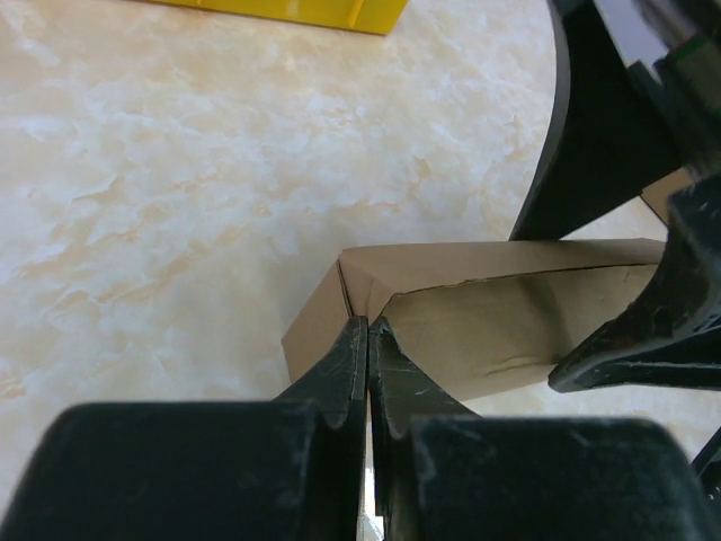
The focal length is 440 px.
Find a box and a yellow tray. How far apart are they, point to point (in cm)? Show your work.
Box: at (484, 315), depth ≈ 19.3 cm
Yellow tray: at (362, 16), depth ≈ 37.1 cm
Difference across the image ≈ 24.2 cm
Depth difference = 37.1 - 19.3 = 17.8 cm
Total distance = √(difference across the image² + depth difference²) = √(24.2² + 17.8²) = 30.0 cm
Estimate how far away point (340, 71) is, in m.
0.357
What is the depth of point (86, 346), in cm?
20.0
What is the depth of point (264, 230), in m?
0.262
